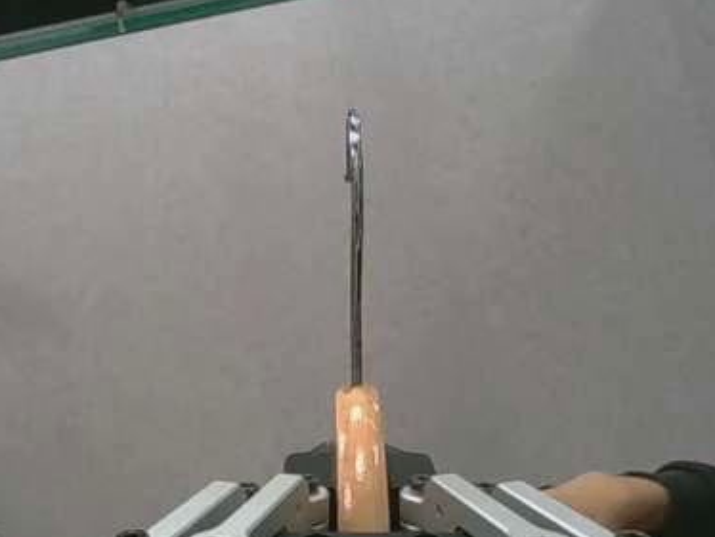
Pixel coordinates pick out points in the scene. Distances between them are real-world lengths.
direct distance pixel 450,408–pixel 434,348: 0.4 ft
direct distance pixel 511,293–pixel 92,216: 3.1 ft
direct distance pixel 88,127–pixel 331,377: 2.6 ft
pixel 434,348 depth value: 5.3 ft
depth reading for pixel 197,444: 5.1 ft
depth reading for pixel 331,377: 5.2 ft
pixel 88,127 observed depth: 5.6 ft
